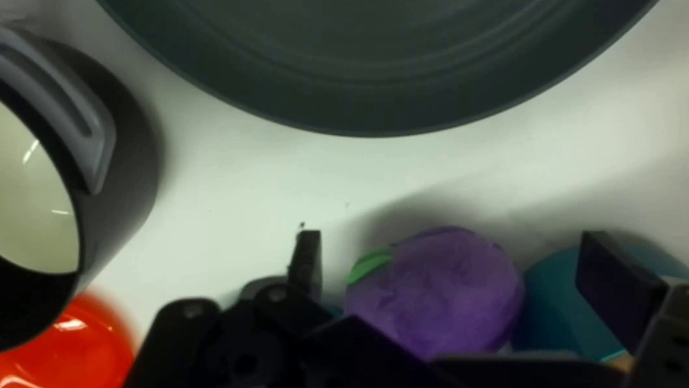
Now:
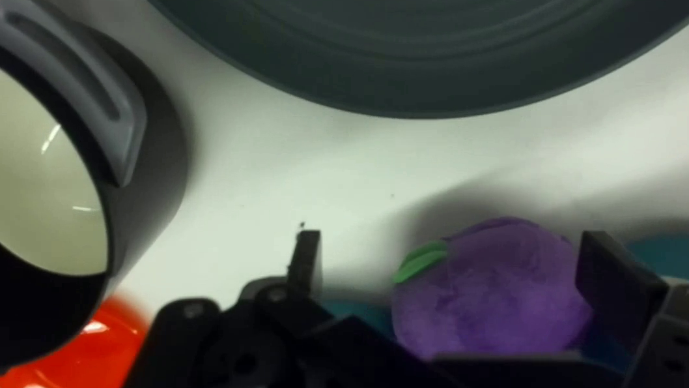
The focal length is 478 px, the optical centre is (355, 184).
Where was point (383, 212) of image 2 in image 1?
[339, 219]
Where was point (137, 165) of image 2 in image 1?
[107, 176]
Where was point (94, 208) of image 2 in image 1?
[70, 213]
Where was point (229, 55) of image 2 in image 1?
[194, 78]
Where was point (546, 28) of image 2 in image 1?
[477, 59]
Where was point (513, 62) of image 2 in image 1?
[448, 89]
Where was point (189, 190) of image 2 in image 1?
[160, 196]
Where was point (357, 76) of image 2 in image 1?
[311, 98]
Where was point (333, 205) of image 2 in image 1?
[293, 212]
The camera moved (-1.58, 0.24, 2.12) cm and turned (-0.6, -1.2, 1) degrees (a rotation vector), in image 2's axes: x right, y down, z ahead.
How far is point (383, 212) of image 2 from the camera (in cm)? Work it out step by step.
Same point in image 1: (339, 219)
Lens distortion: small
With the camera's turn undone = (339, 219) rotated by (0.6, 1.2, -1) degrees = (350, 214)
Disparity in x = 350 - 383 = -33 px
Pixels from centre = 350 - 355 = -5 px
Depth = (focal length * move right - pixels from centre * move ahead) / disparity = (478 * (-1.58) - (-5) * 2.12) / (-33) = (-755.24 - (-10.6)) / (-33) = -744.64 / (-33) = 22.6 cm
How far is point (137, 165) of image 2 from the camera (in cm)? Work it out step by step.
Same point in image 1: (107, 176)
Lens distortion: small
With the camera's turn undone = (107, 176) rotated by (0.6, 1.2, -1) degrees = (119, 175)
Disparity in x = 119 - 137 = -18 px
Pixels from centre = 119 - 355 = -236 px
Depth = (focal length * move right - pixels from centre * move ahead) / disparity = (478 * (-1.58) - (-236) * 2.12) / (-18) = (-755.24 - (-500.32)) / (-18) = -254.92 / (-18) = 14.2 cm
